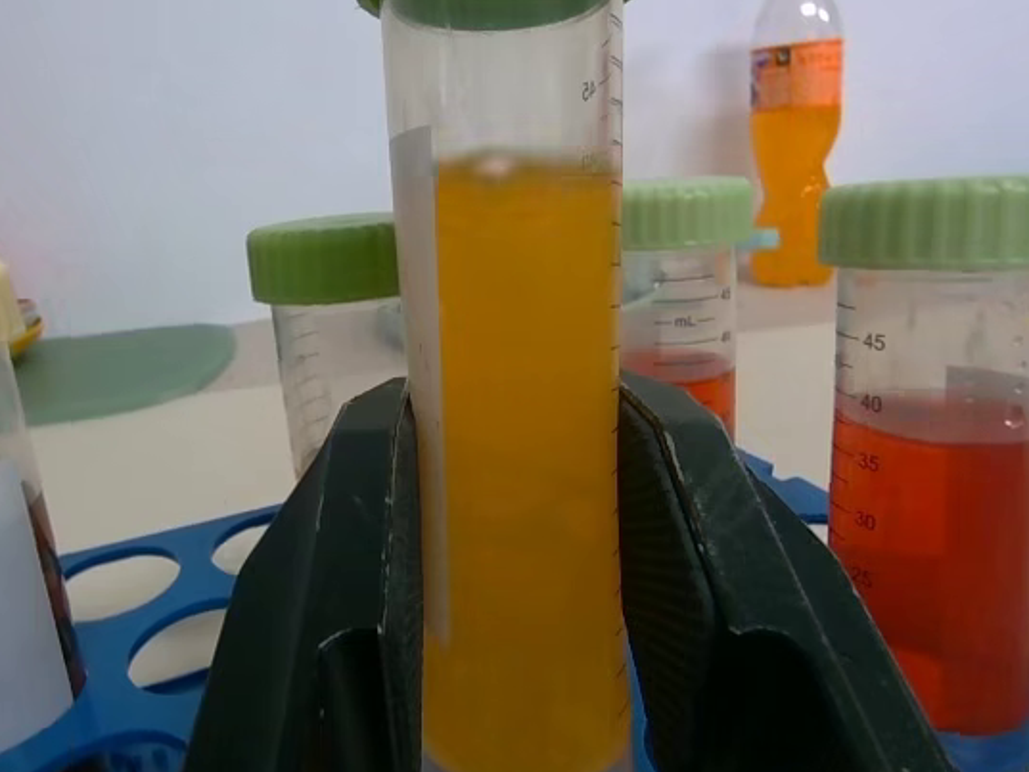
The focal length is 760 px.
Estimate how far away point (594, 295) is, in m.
0.081
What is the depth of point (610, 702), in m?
0.089
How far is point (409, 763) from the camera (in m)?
0.065
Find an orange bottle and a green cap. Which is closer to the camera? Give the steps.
Orange bottle: at (798, 37), depth ≈ 53.0 cm
Green cap: at (982, 223), depth ≈ 9.7 cm
Compare the depths: 9.7 < 53.0
Closer to the camera: green cap
